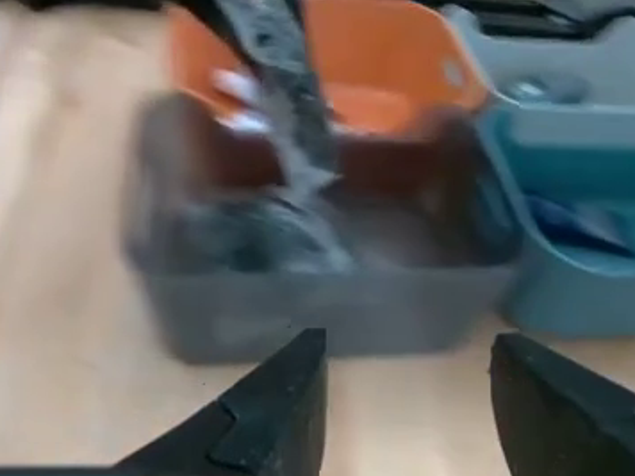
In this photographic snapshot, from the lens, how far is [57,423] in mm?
277

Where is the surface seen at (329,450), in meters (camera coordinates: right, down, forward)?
(0.006, 0.104, 0.280)

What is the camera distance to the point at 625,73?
0.48 meters

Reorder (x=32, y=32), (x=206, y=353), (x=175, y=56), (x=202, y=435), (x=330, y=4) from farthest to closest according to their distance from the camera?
(x=32, y=32)
(x=330, y=4)
(x=175, y=56)
(x=206, y=353)
(x=202, y=435)

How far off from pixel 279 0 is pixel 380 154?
0.475 feet

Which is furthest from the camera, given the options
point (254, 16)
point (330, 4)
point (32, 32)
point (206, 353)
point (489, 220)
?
point (32, 32)

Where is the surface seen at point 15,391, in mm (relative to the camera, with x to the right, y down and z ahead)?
(-147, 75, 286)

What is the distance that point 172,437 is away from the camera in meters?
0.07

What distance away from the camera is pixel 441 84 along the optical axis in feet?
1.43

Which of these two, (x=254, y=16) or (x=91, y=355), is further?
(x=91, y=355)

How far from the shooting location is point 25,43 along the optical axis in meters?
0.49

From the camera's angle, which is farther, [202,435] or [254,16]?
[254,16]

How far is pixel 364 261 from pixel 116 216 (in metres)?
0.16

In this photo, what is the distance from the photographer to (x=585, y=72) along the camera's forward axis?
48.8cm

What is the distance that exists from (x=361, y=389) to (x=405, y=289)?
7.0cm

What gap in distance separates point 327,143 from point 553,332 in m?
0.18

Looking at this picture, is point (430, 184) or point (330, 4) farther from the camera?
point (330, 4)

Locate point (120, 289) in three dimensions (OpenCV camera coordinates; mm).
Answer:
(-111, 30, 334)

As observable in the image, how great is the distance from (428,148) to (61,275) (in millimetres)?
235

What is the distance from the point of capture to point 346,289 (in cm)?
26.2

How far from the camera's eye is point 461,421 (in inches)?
11.68

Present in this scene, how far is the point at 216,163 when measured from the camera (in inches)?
14.51

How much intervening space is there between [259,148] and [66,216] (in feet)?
0.42
